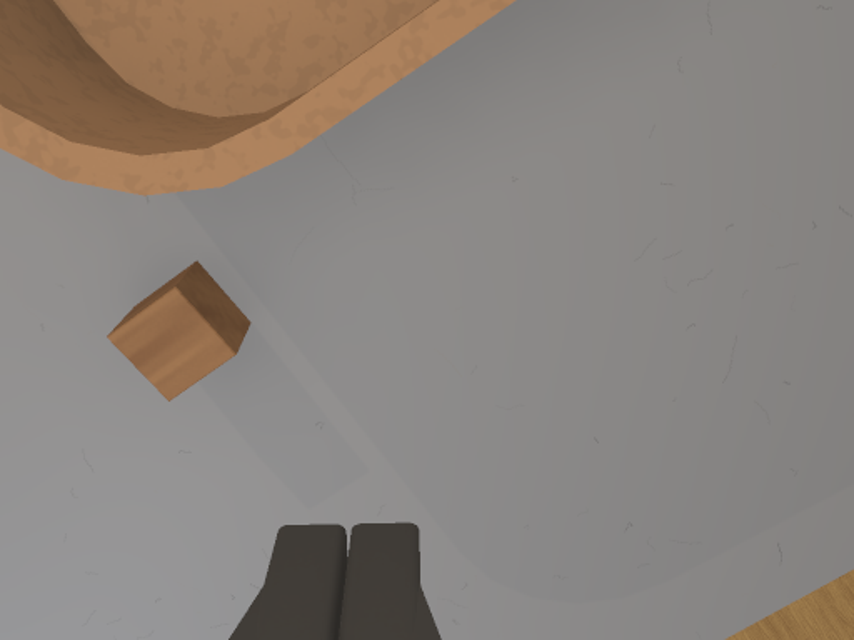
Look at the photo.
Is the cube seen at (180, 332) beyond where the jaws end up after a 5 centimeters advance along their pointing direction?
yes
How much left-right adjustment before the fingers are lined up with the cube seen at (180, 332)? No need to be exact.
5 centimeters to the left
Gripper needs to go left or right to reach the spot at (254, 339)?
left
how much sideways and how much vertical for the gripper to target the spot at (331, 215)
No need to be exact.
1 centimeter to the left, 3 centimeters up
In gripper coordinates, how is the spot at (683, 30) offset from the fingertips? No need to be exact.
8 centimeters to the right, 7 centimeters up, 10 centimeters forward
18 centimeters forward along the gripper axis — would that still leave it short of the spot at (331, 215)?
no
